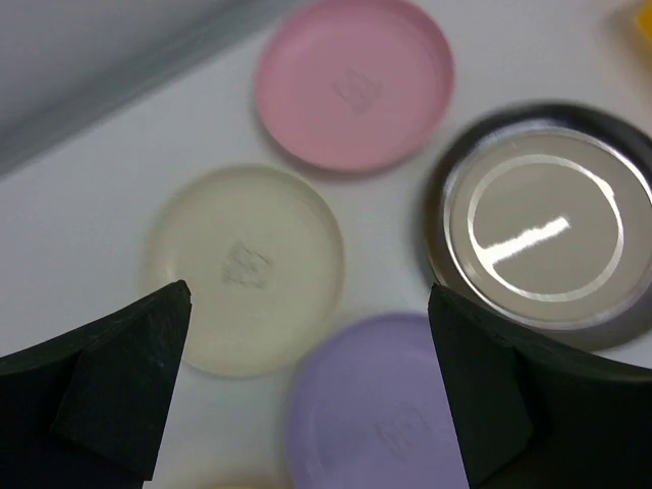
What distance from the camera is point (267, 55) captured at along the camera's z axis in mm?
417

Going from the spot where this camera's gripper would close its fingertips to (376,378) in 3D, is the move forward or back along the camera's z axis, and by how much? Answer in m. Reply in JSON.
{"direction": "forward", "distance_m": 0.201}

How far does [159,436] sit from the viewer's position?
0.396ft

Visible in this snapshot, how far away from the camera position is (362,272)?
1.230 feet

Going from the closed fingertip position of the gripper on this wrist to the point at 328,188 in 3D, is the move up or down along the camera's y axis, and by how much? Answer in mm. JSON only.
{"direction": "up", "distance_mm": 74}

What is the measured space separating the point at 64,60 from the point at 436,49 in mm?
390

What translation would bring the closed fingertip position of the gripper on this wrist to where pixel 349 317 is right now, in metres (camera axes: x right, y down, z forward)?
(0.025, 0.048, 0.219)

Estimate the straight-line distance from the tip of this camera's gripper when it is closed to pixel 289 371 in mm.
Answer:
237

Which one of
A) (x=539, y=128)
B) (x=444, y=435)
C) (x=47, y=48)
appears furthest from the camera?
(x=47, y=48)

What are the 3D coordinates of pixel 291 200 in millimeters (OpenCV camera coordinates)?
(-38, -44, 397)

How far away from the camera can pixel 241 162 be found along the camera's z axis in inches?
16.34

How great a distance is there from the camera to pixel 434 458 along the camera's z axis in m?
0.332

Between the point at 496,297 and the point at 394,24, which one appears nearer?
the point at 496,297

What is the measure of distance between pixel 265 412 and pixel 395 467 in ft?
0.400

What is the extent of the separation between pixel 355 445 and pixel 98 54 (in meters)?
0.478

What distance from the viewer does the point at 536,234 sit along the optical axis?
0.360 metres

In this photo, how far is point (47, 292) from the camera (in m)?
0.411

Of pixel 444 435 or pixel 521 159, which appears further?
pixel 521 159

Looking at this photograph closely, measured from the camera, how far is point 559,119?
0.363 metres

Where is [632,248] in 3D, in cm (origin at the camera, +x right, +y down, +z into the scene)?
(26.5, 0.3, 34.7)

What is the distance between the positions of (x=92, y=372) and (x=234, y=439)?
0.310 m

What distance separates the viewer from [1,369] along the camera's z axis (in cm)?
7.2

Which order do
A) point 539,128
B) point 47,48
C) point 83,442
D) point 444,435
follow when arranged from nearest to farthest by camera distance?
point 83,442 → point 444,435 → point 539,128 → point 47,48

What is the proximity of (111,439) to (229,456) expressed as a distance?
300 mm

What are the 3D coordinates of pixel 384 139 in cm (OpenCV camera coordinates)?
(5.4, -10.5, 39.7)

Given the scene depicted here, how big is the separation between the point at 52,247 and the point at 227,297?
0.680 ft

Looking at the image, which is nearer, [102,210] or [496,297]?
[496,297]
